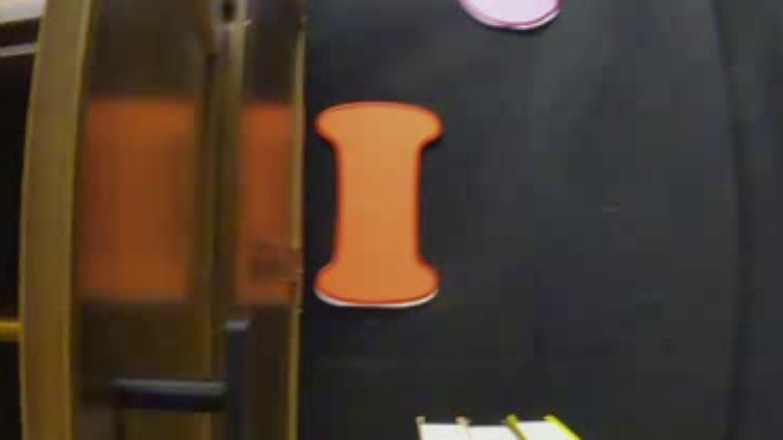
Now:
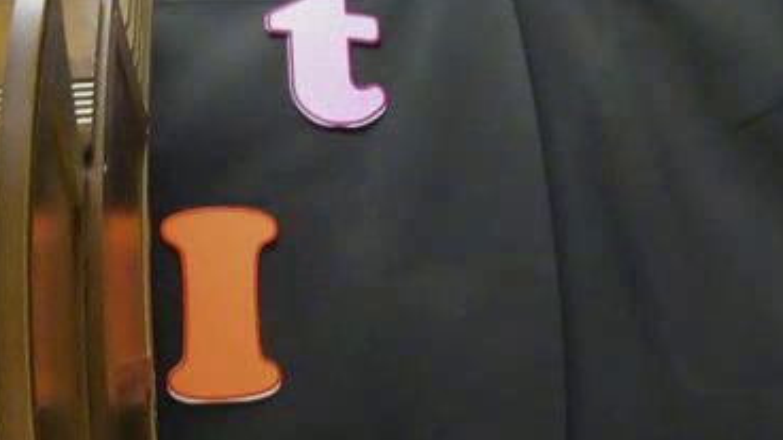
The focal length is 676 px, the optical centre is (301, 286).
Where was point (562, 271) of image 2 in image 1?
[738, 198]
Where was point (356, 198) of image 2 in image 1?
[524, 104]
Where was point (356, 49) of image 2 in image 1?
out of view
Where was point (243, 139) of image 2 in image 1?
[406, 35]
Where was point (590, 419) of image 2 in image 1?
[754, 362]
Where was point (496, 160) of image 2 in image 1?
[673, 74]
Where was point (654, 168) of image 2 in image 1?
out of view
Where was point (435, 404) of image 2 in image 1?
[596, 330]
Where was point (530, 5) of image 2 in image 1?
out of view
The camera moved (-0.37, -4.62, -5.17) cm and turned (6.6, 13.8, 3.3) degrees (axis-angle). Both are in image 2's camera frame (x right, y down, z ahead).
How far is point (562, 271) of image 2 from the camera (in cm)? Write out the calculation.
Same point in image 1: (738, 198)
Lens distortion: too large to triangulate
Depth by eye ≈ 107.5 cm
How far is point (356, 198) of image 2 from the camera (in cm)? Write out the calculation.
Same point in image 1: (524, 104)
Lens distortion: too large to triangulate
Depth by eye ≈ 106.4 cm
